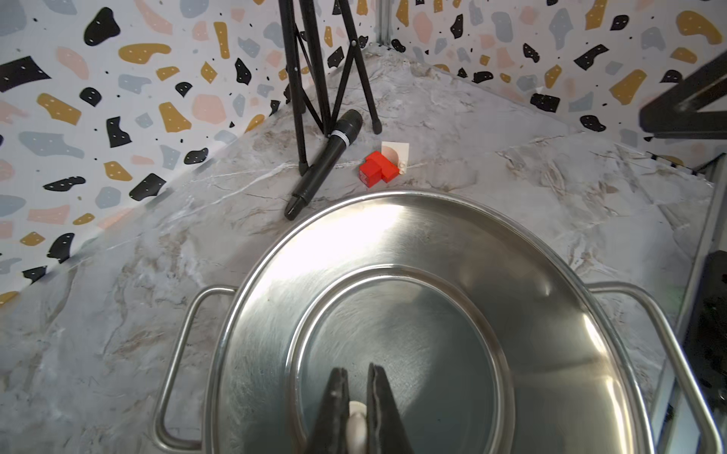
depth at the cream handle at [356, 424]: 3.0 inches.
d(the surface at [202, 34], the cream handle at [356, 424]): 21.7 inches.
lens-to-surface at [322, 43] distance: 22.8 inches.
